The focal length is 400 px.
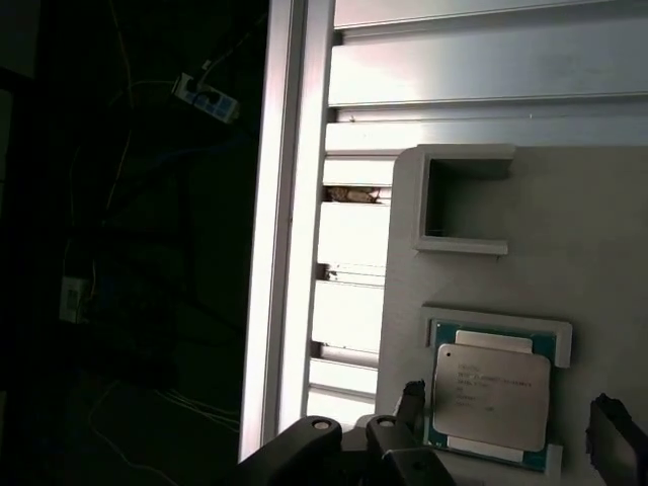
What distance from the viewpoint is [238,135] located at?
1.086m

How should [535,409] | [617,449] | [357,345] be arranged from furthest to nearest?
1. [357,345]
2. [535,409]
3. [617,449]

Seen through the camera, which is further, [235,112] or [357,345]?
[235,112]

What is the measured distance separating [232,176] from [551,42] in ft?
3.291

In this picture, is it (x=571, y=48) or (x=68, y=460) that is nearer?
(x=571, y=48)

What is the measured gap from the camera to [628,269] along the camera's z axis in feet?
0.461

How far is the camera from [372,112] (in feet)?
0.581

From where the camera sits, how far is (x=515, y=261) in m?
0.154

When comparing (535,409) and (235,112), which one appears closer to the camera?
(535,409)

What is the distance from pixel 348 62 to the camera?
0.583 ft

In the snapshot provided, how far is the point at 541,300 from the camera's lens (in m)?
0.151

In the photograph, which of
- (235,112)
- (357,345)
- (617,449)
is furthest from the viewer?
(235,112)

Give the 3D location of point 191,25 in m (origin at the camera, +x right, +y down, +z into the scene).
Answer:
(-0.371, -0.642, 1.134)

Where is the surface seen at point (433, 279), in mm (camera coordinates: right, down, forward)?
(46, 12, 167)

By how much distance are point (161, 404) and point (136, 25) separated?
3.700ft

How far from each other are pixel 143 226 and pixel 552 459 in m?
1.205

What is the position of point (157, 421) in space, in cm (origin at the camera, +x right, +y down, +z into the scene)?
(-48.1, 50.0, 116.4)

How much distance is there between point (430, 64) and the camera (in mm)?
165

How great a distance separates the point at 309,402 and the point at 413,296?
0.068 meters

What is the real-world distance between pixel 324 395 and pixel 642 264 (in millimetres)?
133

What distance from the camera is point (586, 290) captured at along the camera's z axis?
0.476 ft

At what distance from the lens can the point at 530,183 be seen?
0.149 m

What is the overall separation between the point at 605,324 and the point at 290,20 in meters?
0.182
